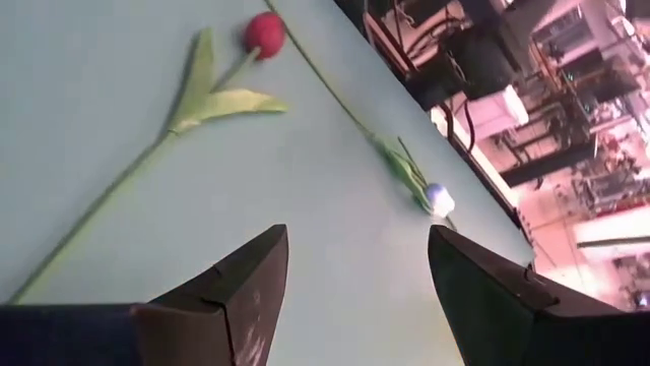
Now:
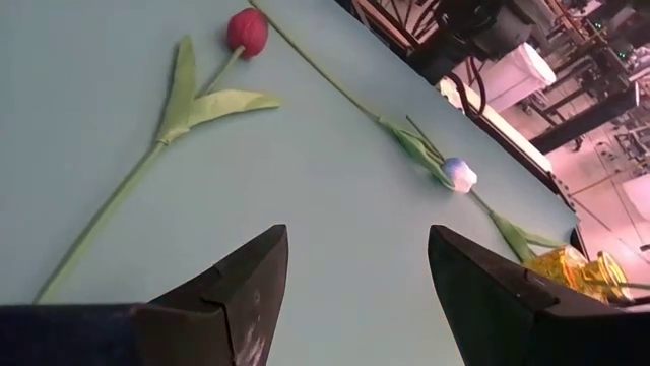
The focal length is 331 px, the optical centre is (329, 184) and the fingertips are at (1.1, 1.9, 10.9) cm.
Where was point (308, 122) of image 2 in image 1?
[309, 131]
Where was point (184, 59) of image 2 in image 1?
[203, 52]
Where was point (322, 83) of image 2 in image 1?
[325, 94]
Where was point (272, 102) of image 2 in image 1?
[280, 106]
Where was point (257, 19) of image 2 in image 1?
[276, 23]
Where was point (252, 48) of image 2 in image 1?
[267, 50]
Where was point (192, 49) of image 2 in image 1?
[211, 43]
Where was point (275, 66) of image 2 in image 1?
[285, 71]
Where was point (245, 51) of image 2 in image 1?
[261, 52]
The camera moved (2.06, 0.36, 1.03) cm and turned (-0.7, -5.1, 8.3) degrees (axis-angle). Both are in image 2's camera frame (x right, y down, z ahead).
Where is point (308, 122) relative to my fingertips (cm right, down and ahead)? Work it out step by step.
Match in image 1: (309, 131)
Lens distortion: small
Corrected for the turn = (309, 131) rotated by (0.7, 5.1, -8.3) degrees = (331, 128)
Disparity in x = 331 - 308 = 23 px
Pixels from centre = 331 - 329 = 2 px
Depth = (focal length * move right - pixels from centre * move ahead) / disparity = (331 * 2.06 - 2 * 1.03) / 23 = (681.86 - 2.06) / 23 = 679.8 / 23 = 29.6 cm
Right of the camera = (x - centre x) * depth / focal length = (308 - 329) * 29.6 / 331 = -1.9 cm
Down from the camera = (y - centre y) * depth / focal length = (122 - 184) * 29.6 / 331 = -5.5 cm
Offset = (right, down, depth) - fingertips = (-1.9, -5.5, 29.6) - (1.1, 1.9, 10.9) = (-3.0, -7.4, 18.7) cm
Is that point where the fingertips would close? no
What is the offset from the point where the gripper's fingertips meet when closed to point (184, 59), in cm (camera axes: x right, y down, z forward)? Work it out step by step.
Match in image 1: (203, 52)
Lens distortion: small
Corrected for the turn = (203, 52) rotated by (0.7, 5.1, -8.3) degrees = (218, 69)
Disparity in x = 218 - 184 = 34 px
Pixels from centre = 218 - 329 = -111 px
Depth = (focal length * move right - pixels from centre * move ahead) / disparity = (331 * 2.06 - (-111) * 1.03) / 34 = (681.86 - (-114.33)) / 34 = 796.19 / 34 = 23.4 cm
Right of the camera ~ -10.4 cm
Down from the camera ~ -8.9 cm
Offset = (right, down, depth) - fingertips = (-10.4, -8.9, 23.4) - (1.1, 1.9, 10.9) = (-11.5, -10.8, 12.5) cm
Is that point where the fingertips would close? no
